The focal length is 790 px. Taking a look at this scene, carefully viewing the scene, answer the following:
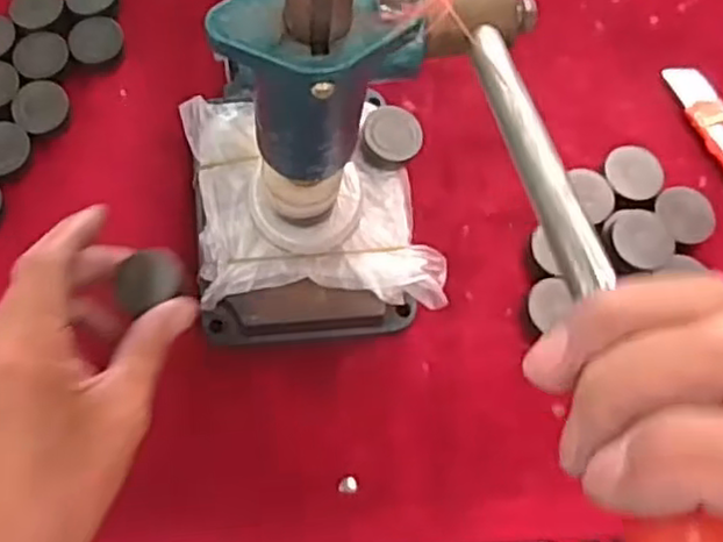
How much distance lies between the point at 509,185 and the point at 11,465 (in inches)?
12.05

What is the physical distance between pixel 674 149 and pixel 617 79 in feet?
0.177

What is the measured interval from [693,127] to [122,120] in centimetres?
34.3

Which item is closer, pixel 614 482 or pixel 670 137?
pixel 614 482

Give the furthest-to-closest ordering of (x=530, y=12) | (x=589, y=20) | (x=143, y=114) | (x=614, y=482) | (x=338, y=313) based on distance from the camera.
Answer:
1. (x=589, y=20)
2. (x=143, y=114)
3. (x=338, y=313)
4. (x=530, y=12)
5. (x=614, y=482)

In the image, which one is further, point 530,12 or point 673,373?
point 530,12

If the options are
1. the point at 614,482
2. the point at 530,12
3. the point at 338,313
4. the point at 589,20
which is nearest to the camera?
the point at 614,482

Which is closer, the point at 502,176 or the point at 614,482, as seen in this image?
the point at 614,482

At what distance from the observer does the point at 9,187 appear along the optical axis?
43.0cm

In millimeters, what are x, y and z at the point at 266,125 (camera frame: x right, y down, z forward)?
(-38, -58, 308)

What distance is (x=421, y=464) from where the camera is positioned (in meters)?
0.426

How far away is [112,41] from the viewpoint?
46.2cm

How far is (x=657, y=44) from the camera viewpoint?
51.1 centimetres

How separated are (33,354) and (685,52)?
16.79 inches

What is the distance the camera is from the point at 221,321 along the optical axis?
0.426 metres

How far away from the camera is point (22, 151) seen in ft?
1.423

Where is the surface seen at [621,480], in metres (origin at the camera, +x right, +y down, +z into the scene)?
(0.056, 0.045, 0.188)

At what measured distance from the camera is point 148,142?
1.504 ft

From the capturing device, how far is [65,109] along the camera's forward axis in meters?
0.447

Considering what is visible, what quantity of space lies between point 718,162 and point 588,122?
76 millimetres

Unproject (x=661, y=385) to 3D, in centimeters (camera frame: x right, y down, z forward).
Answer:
(6.8, 2.5, 19.5)

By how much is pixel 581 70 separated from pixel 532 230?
0.381 ft

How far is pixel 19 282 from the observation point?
31.4 cm
